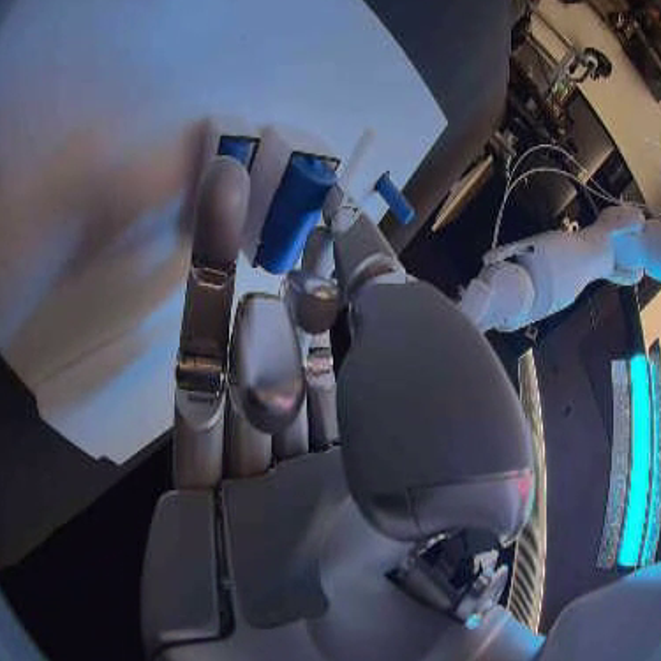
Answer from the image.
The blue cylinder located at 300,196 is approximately 2.5 cm in width.
